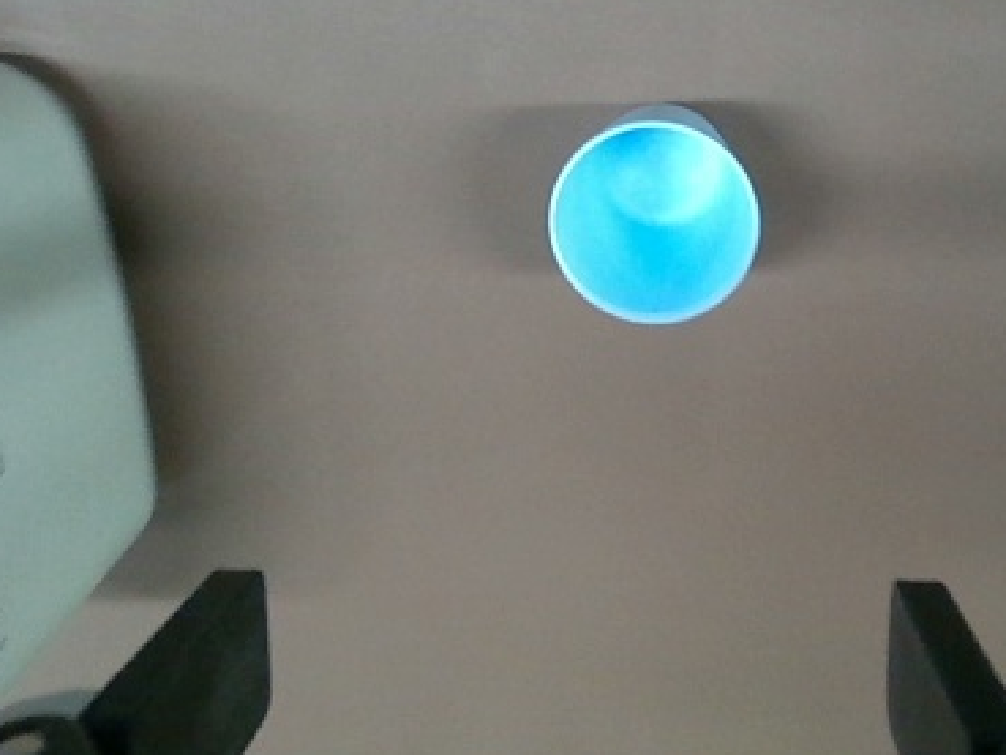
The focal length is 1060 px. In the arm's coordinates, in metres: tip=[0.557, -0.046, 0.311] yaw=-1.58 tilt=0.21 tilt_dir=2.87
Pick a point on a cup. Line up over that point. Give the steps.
Cup: at (652, 213)
Where the gripper would land: (660, 174)
Gap right in the image ≈ -0.004 m
Gap up in the image ≈ -0.018 m
Image right, in the arm's axes = (cos(yaw), sin(yaw)) = (cos(-1.58), sin(-1.58)) = (-0.009, -1.000)
Image up, in the arm's axes = (-sin(yaw), cos(yaw)) = (1.000, -0.009)
Move = gap right × image right + gap up × image up = -0.004 × (-0.009, -1.000) + (-0.018) × (1.000, -0.009) = (-0.018, 0.004) m
New position = tip + move = (0.557, -0.046) + (-0.018, 0.004) = (0.539, -0.042) m
Distance to move = √((-0.018)² + 0.004²) = 0.018 m
Already lined up (within 0.02 m)? 0.018 < 0.02, so yes
